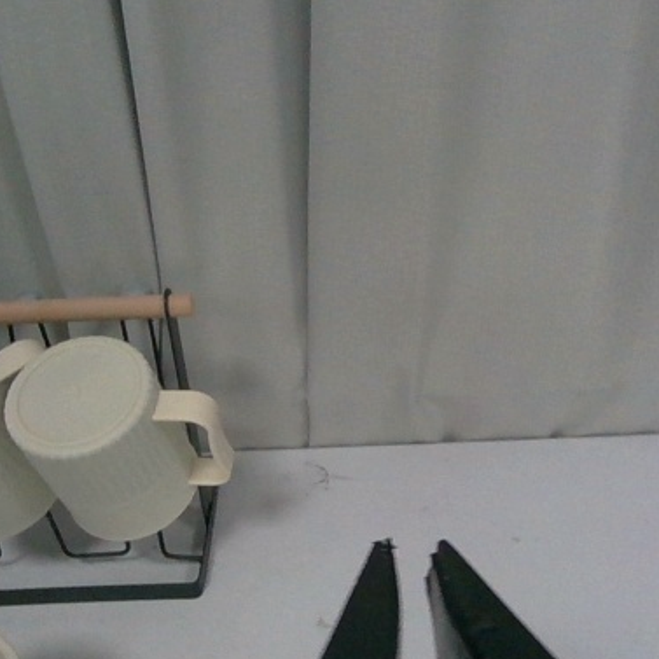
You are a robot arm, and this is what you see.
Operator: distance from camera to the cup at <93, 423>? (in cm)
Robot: 33.6 cm from the camera.
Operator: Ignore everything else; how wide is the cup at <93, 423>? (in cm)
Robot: Just about 7.6 cm.
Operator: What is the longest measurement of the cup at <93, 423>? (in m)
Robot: About 0.116 m.
